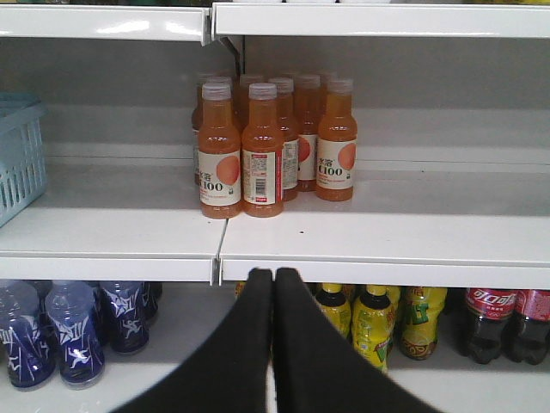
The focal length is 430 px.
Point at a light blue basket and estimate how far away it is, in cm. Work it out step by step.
Pixel: (21, 155)
Edges: (23, 94), (23, 208)
Apparent span = 208 − 94 = 114 px
Real span ≈ 18.1 cm
Distance = focal length × real span ÷ apparent span = 430 × 18.1 ÷ 114 = 68.3 cm
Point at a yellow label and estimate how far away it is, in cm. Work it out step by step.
Pixel: (424, 301)
Edges: (404, 317), (436, 324)
Apparent span = √((436 − 404)² + (324 − 317)²) = 33 px
Real span ≈ 5.8 cm
Distance = focal length × real span ÷ apparent span = 430 × 5.8 ÷ 33 = 75.6 cm
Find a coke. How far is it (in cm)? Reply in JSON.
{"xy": [526, 331], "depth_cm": 74.2}
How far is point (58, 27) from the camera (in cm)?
43.6
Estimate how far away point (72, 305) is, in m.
0.665
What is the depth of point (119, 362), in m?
0.773
